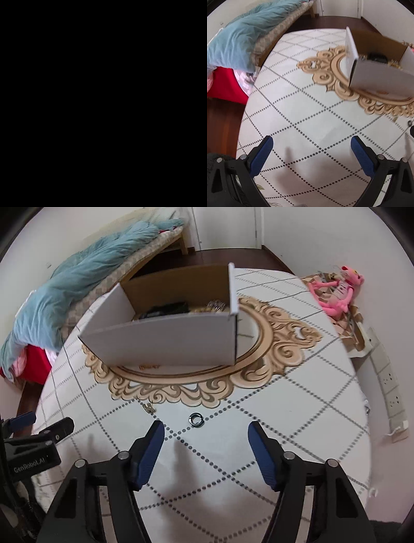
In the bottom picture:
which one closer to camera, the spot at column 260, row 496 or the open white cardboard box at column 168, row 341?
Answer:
the spot at column 260, row 496
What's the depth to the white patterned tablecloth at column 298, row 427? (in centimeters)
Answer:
around 13.1 centimeters
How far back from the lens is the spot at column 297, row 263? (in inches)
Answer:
around 33.4 inches
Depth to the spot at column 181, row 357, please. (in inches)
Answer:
around 6.6 inches
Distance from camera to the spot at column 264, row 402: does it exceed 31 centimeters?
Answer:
no
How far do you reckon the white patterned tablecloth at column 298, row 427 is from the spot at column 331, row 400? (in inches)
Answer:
around 2.2 inches
